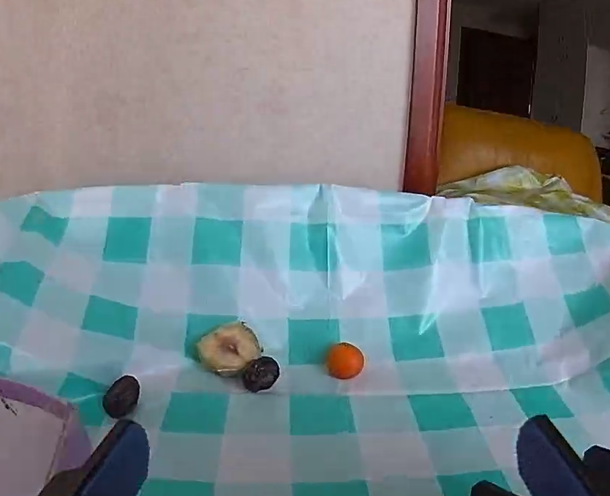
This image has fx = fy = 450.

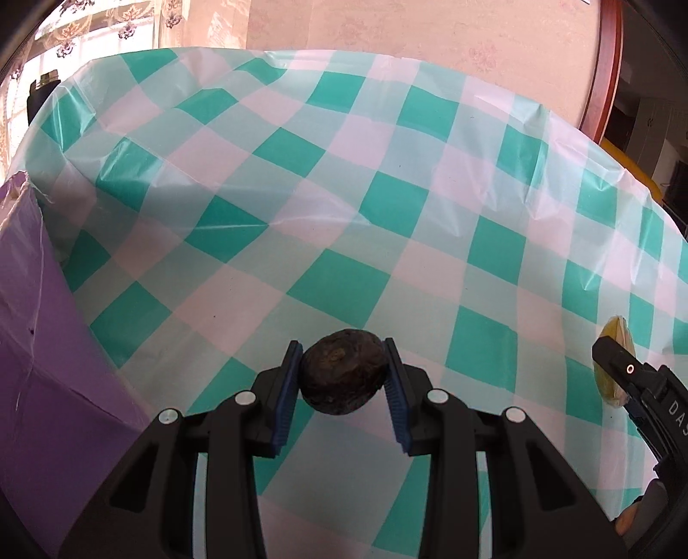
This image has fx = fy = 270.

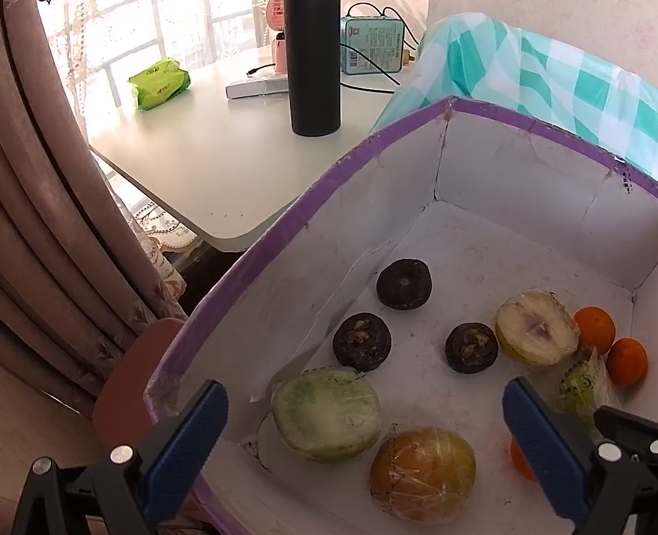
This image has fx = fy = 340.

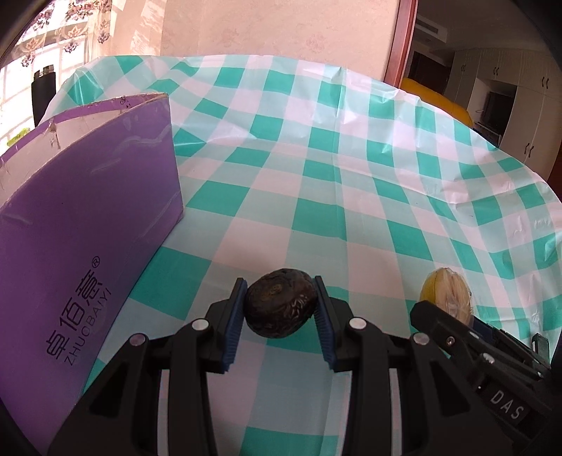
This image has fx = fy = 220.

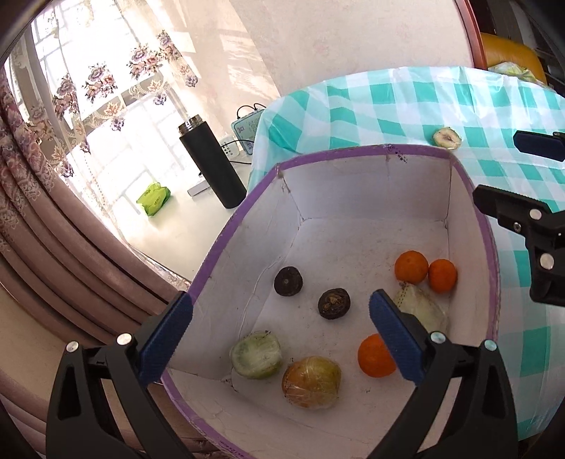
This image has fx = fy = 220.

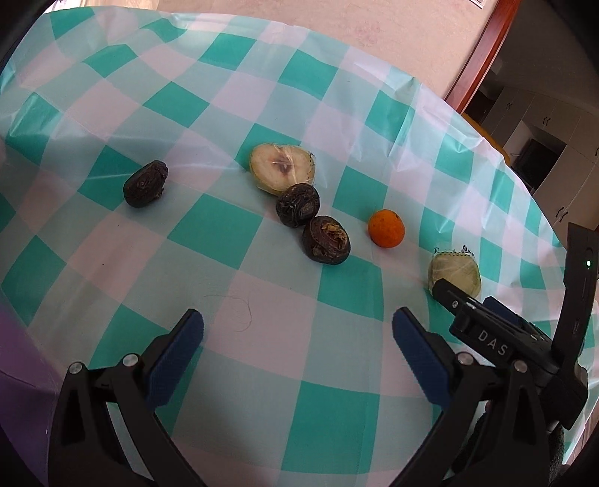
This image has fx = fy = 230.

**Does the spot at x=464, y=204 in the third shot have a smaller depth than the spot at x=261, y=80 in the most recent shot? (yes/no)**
no

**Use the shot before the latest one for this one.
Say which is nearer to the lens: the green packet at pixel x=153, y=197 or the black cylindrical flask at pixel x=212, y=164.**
black cylindrical flask

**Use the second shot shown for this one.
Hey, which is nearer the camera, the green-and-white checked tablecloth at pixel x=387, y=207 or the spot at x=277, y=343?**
spot at x=277, y=343

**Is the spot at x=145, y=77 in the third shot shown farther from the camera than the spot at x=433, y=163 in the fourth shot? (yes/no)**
yes

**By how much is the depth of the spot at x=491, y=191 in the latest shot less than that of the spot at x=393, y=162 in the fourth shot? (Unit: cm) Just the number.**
11.9

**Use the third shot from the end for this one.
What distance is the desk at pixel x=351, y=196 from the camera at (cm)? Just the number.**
27.3

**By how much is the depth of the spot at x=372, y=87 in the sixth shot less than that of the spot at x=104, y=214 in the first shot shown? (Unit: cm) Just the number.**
30.2

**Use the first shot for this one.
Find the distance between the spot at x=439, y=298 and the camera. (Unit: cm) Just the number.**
51.3

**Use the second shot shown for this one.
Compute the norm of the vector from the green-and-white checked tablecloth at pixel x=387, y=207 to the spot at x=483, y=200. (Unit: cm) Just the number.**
10.0

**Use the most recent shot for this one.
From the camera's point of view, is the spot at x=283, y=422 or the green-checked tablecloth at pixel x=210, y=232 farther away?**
green-checked tablecloth at pixel x=210, y=232

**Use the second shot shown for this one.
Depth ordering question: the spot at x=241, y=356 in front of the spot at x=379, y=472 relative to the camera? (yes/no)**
no

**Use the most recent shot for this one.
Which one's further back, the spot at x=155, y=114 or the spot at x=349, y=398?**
spot at x=155, y=114

